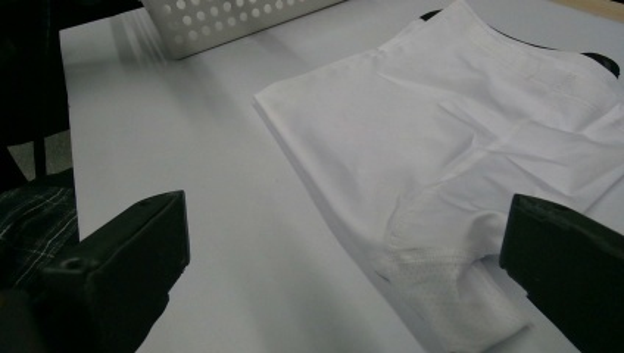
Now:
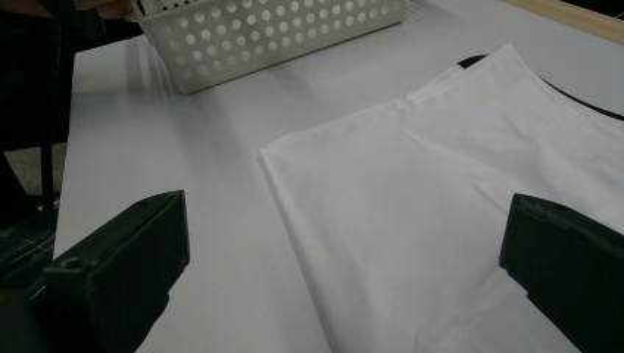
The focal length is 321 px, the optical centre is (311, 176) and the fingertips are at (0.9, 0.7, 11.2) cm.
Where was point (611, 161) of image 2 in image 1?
[540, 78]
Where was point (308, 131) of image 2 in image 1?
[294, 78]
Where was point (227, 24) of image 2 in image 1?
out of view
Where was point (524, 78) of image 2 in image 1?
[474, 25]
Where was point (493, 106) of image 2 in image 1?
[450, 48]
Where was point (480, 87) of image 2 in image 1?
[439, 35]
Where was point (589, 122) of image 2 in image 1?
[525, 53]
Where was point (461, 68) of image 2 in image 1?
[422, 21]
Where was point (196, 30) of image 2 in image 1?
out of view
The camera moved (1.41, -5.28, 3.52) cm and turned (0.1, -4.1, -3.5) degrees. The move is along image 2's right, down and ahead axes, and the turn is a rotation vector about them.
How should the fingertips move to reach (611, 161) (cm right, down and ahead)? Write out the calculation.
Same point in image 1: (540, 78)
Lens distortion: small
Corrected for the turn = (540, 78) rotated by (-0.1, 4.1, 3.5) degrees = (582, 89)
Shift in y = 89 - 161 = -72 px
Pixels from centre = 89 - 176 = -87 px
Depth = (focal length × move down - pixels from centre × move ahead) / shift = (321 × (-5.28) - (-87) × 3.52) / (-72) = (-1694.88 - (-306.24)) / (-72) = -1388.64 / (-72) = 19.3 cm
Right of the camera ≈ 18.2 cm
Down from the camera ≈ -0.9 cm
Offset = (right, down, depth) - fingertips = (18.2, -0.9, 19.3) - (0.9, 0.7, 11.2) = (17.3, -1.6, 8.1) cm
Between the fingers? no
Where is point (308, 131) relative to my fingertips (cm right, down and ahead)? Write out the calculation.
Same point in image 1: (294, 78)
Lens distortion: small
Corrected for the turn = (294, 78) rotated by (-0.1, 4.1, 3.5) degrees = (323, 79)
Shift in y = 79 - 131 = -52 px
Pixels from centre = 79 - 176 = -97 px
Depth = (focal length × move down - pixels from centre × move ahead) / shift = (321 × (-5.28) - (-97) × 3.52) / (-52) = (-1694.88 - (-341.44)) / (-52) = -1353.44 / (-52) = 26.0 cm
Right of the camera = (x - centre x) × depth / focal length = (308 - 311) × 26.0 / 321 = -0.2 cm
Down from the camera = (y - centre y) × depth / focal length = (131 - 176) × 26.0 / 321 = -3.6 cm
Offset = (right, down, depth) - fingertips = (-0.2, -3.6, 26.0) - (0.9, 0.7, 11.2) = (-1.1, -4.3, 14.8) cm
Between the fingers? no
